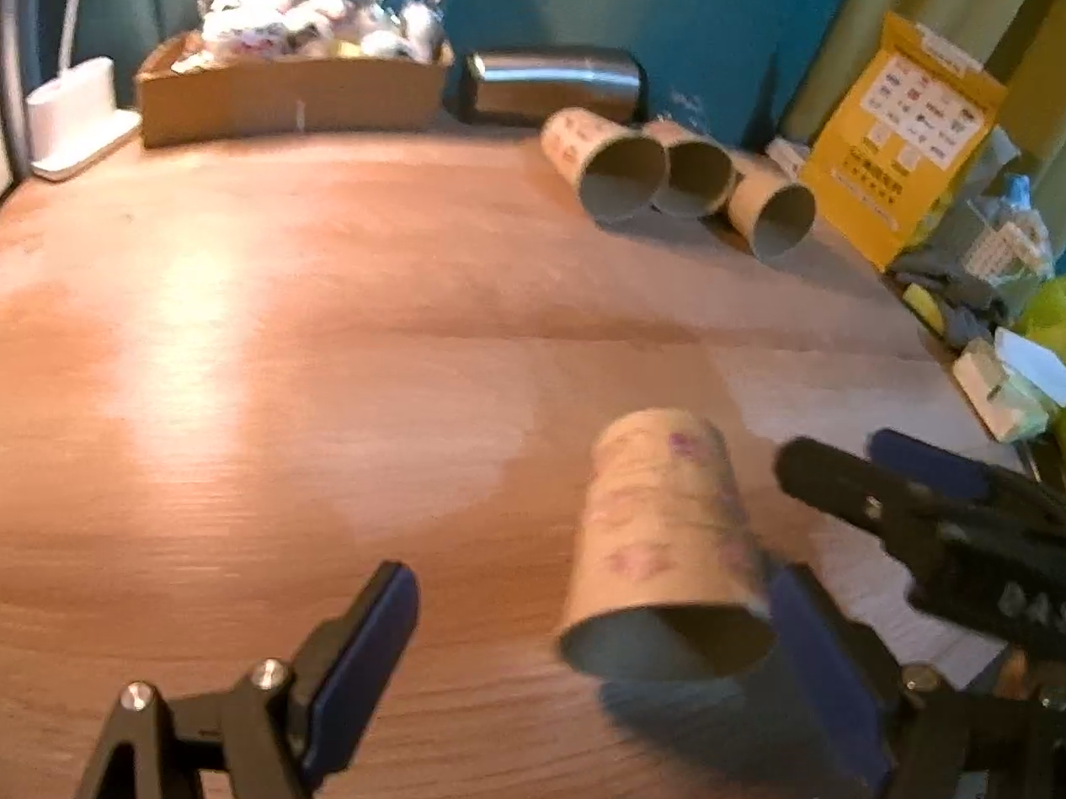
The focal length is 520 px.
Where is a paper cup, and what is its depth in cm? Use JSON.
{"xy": [665, 588], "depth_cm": 12.5}
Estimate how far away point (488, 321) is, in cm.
25.6
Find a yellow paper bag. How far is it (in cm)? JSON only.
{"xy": [885, 167], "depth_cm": 42.2}
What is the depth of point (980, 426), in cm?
38.0
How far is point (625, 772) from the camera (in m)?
0.156
